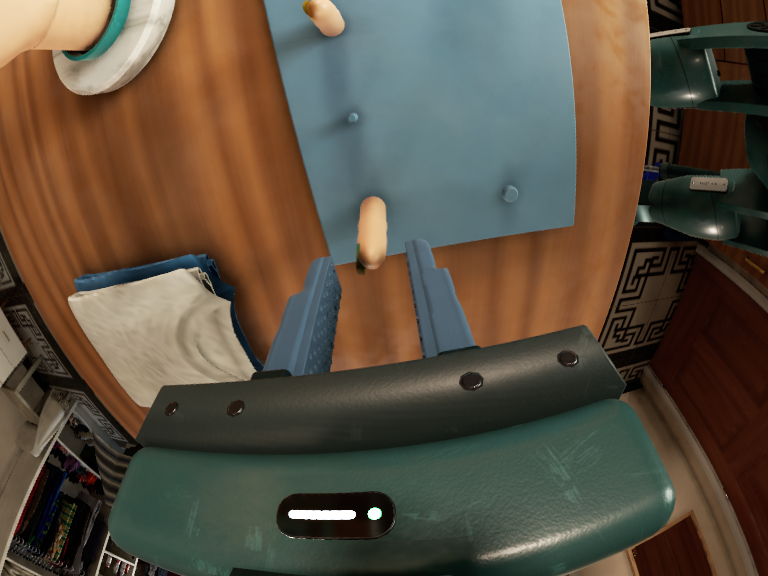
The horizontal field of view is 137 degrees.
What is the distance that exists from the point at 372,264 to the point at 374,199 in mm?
77

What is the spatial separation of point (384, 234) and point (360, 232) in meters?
0.013

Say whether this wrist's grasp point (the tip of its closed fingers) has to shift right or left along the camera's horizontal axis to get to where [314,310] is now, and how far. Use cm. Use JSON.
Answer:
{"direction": "left", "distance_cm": 1.9}

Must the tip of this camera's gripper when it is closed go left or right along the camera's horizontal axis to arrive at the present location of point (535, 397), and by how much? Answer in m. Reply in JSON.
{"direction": "right", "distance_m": 0.033}

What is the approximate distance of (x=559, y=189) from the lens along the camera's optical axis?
0.214 m

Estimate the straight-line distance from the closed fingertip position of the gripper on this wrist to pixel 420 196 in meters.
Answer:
0.091

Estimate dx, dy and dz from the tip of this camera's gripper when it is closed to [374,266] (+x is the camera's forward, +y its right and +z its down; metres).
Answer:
(0.000, 0.001, 0.000)

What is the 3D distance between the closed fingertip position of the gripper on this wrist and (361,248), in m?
0.011

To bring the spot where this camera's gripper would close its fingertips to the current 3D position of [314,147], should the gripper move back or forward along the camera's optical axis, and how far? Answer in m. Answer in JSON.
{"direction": "forward", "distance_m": 0.045}

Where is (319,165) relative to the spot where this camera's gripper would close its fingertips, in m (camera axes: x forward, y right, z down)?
(0.052, -0.038, -0.073)

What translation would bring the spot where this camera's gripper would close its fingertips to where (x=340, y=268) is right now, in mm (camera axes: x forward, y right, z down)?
(107, -30, -6)

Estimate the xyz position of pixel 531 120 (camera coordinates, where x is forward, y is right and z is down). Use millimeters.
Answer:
(187, 103, -116)

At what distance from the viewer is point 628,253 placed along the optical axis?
1154 mm

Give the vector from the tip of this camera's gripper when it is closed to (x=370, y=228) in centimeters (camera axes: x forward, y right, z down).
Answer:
(1.5, -0.1, -2.1)

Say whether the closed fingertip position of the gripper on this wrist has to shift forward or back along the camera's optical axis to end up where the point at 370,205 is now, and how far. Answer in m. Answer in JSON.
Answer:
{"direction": "forward", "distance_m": 0.048}

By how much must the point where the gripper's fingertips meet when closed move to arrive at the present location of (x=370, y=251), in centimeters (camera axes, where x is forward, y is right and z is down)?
(-0.2, -0.1, -0.7)

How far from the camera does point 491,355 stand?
0.205ft

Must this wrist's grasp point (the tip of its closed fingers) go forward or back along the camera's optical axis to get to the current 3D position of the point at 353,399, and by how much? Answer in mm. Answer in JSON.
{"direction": "back", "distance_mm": 92}

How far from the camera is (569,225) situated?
231 millimetres

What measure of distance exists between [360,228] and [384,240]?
0.021m
